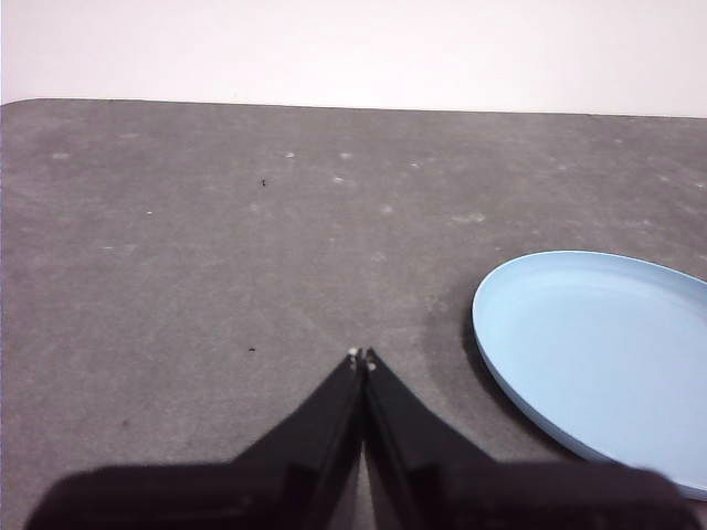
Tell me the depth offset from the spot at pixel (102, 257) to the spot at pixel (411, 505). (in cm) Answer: -29.8 centimeters
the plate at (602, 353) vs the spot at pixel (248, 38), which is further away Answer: the spot at pixel (248, 38)
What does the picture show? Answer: A light blue plate sits on the right of a worn grey-brown surface, with dark gripper fingers in the foreground and a pale wall behind.
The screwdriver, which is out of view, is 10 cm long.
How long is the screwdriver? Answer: 10 cm
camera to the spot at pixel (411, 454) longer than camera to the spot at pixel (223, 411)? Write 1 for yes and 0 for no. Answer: 0
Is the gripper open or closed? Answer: It's closed.
